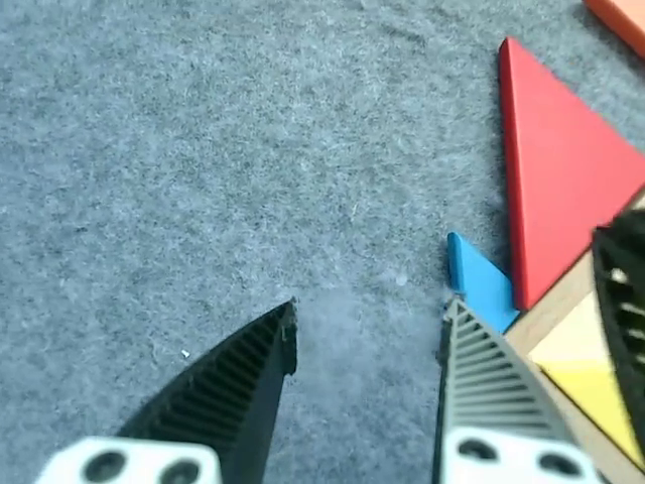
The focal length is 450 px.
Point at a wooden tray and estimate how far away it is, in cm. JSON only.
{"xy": [551, 311], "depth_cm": 15.1}
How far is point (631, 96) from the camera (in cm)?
16.4
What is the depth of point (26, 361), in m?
0.17
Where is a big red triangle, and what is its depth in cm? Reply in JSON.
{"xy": [559, 182], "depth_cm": 15.4}
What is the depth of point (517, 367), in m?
0.10
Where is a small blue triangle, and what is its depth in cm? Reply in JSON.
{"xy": [482, 287], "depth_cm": 15.4}
